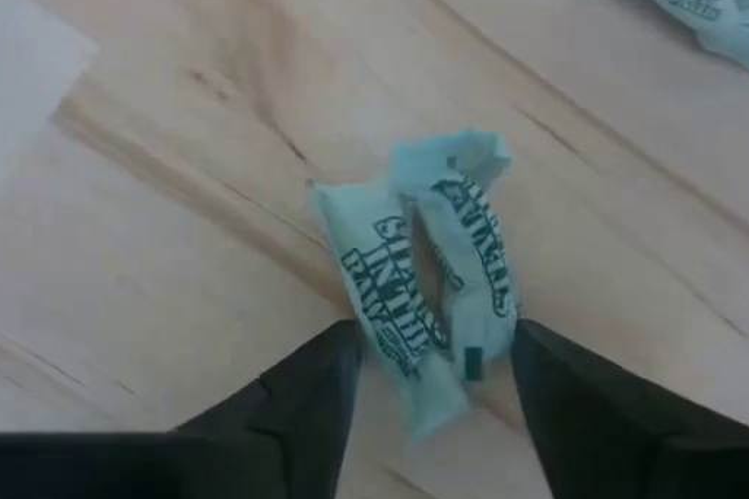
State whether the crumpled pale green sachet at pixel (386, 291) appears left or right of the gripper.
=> left
